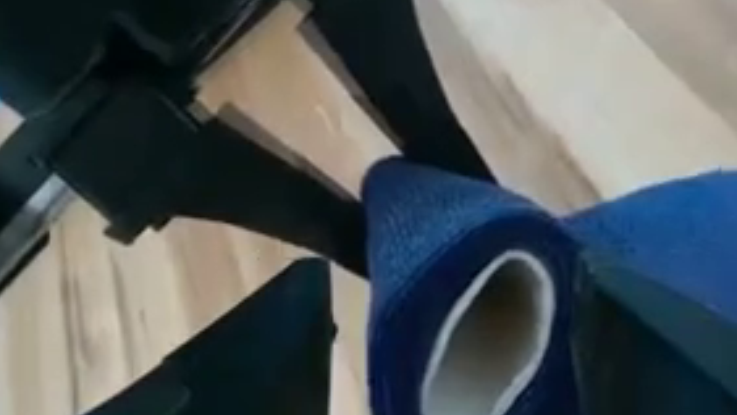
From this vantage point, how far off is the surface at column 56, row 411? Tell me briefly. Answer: 481 mm.
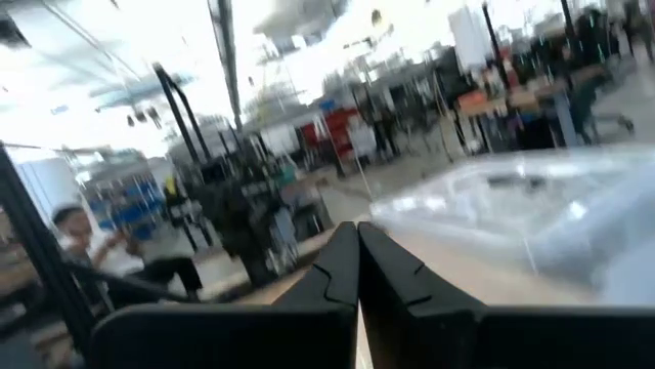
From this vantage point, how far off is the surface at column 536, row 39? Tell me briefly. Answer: 3198 mm.
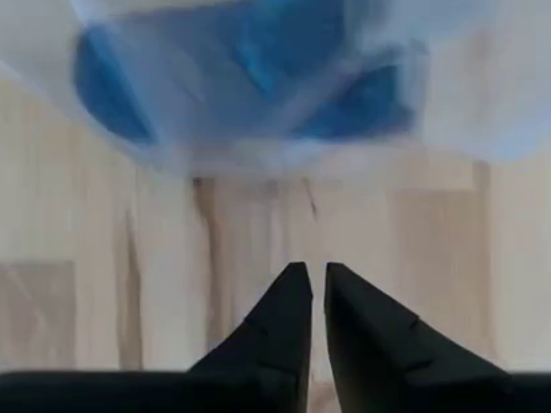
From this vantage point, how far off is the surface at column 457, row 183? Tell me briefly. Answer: 200 mm.
